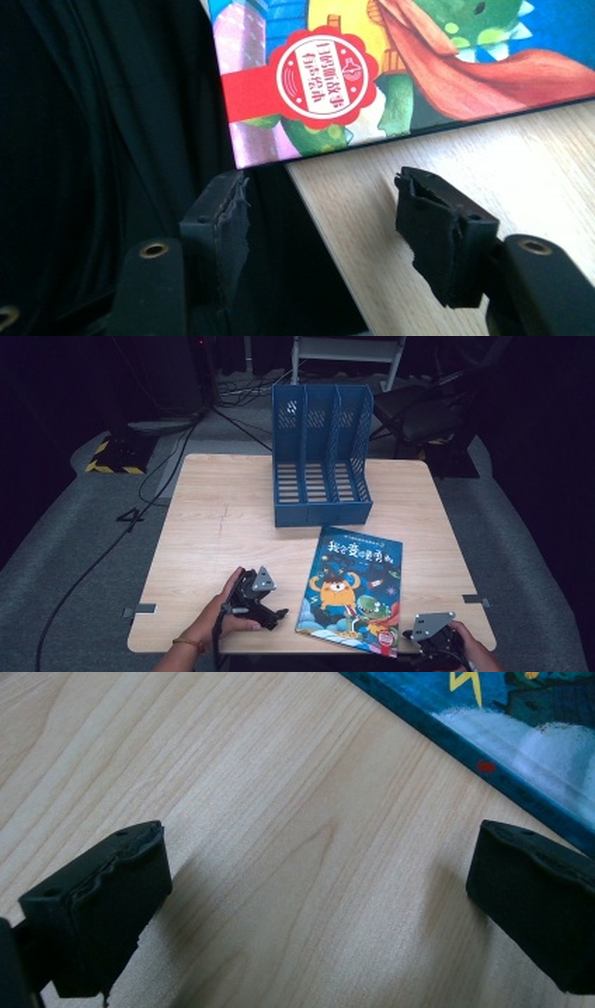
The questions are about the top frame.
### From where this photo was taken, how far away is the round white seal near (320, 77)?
11.0 centimeters

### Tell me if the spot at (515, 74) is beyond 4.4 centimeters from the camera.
yes

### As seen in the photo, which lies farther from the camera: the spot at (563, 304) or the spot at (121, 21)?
the spot at (121, 21)

